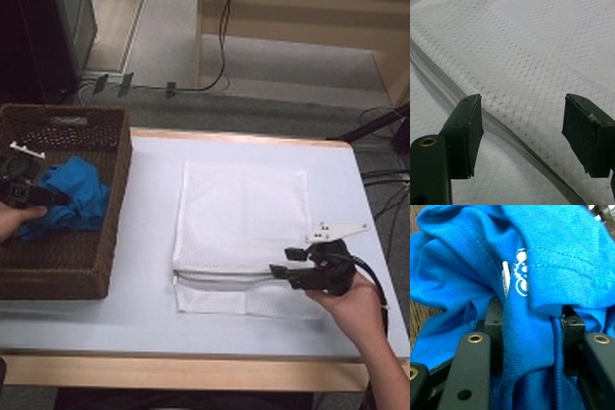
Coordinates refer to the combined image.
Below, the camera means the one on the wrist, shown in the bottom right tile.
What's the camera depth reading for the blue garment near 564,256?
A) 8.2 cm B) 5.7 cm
A
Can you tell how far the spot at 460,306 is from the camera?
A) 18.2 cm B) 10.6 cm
B
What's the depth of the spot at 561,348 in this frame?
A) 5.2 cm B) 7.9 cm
B
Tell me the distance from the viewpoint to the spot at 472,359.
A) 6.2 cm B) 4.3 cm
A
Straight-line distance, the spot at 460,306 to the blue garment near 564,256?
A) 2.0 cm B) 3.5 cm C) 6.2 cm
C
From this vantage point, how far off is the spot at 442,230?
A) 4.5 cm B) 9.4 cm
B
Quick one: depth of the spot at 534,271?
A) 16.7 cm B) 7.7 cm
B
